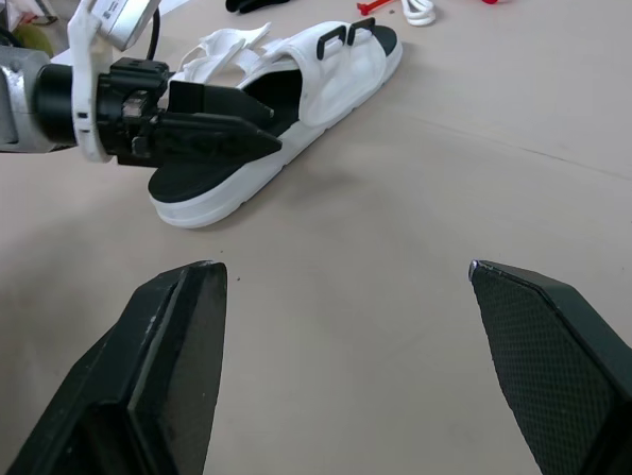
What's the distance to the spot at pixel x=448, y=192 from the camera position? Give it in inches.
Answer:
Around 9.4 inches.
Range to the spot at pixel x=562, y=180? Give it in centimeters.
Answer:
22.2 centimeters.
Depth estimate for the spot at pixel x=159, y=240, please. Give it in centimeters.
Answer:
Depth: 28.1 centimeters.
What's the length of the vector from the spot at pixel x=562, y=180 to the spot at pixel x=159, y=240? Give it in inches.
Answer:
About 9.6 inches apart.
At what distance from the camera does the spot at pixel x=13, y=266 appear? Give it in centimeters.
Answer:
About 30.7 centimeters.
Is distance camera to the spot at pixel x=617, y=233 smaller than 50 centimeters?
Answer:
Yep.
